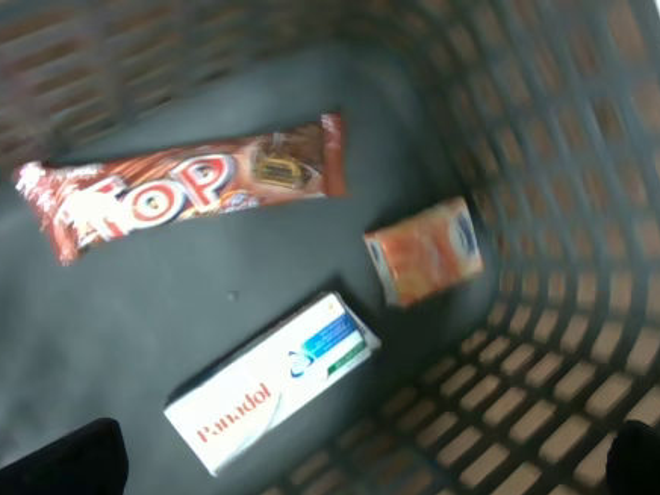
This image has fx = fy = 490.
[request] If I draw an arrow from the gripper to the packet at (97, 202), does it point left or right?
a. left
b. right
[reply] a. left
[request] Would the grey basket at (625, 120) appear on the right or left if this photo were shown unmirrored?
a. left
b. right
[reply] b. right
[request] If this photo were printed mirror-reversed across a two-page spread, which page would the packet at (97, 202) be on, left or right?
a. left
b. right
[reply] b. right
